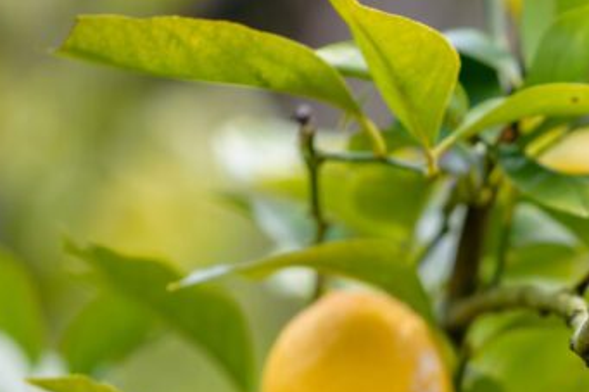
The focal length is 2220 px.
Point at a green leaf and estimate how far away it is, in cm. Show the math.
Position in the image: (208, 54)
Edge pixels: (73, 30), (346, 85)
Size in the image = √((346 − 73)² + (85 − 30)²) = 278 px
Physical size ≈ 8.1 cm
Distance = focal length × physical size ÷ size in the image = 2220 × 8.1 ÷ 278 = 64.7 cm
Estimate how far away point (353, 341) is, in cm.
71.7
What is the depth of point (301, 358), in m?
0.721
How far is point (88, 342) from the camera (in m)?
0.910
